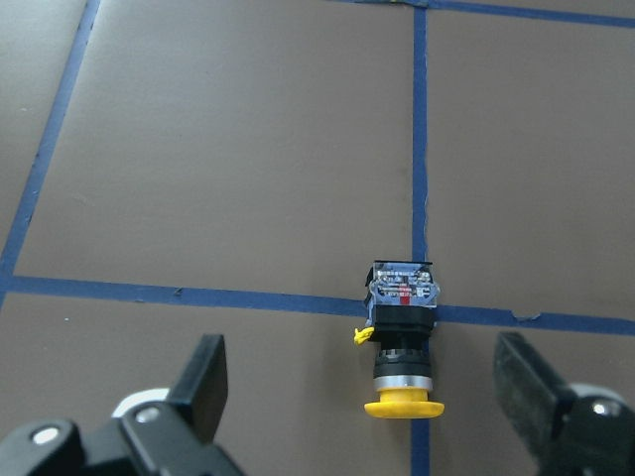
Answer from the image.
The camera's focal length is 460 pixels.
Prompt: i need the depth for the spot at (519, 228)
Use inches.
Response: 11.2 inches

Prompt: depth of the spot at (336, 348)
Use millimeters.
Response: 255 millimeters

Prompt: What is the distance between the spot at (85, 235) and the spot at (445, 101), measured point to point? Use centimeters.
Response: 24.5 centimeters

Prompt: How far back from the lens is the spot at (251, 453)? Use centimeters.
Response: 23.3 centimeters

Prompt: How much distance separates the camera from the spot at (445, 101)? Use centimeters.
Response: 31.8 centimeters

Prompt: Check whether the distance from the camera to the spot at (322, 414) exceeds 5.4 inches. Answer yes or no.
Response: yes

